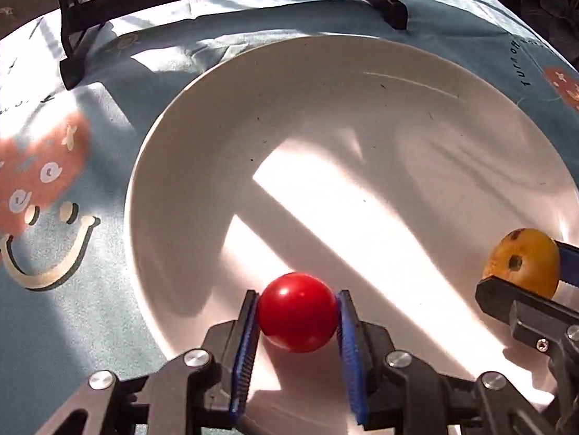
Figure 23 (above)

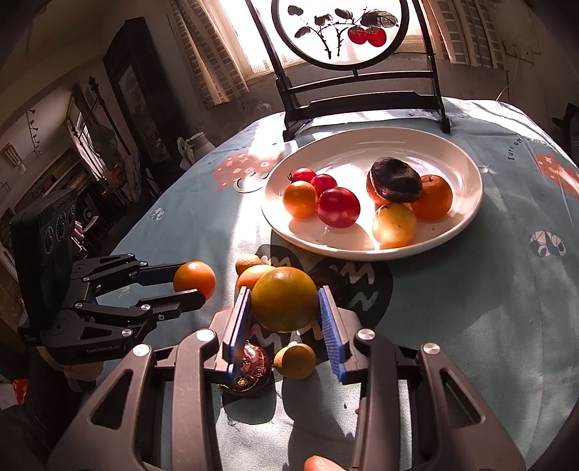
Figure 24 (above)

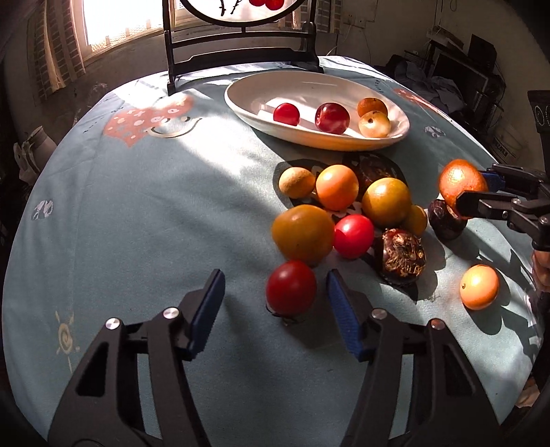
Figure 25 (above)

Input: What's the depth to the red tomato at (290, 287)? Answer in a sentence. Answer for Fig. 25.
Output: That's 0.104 metres.
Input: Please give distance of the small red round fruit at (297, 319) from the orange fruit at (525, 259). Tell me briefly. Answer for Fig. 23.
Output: Estimated: 0.094 metres.
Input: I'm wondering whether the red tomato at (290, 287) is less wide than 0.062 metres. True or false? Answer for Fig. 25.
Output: True.
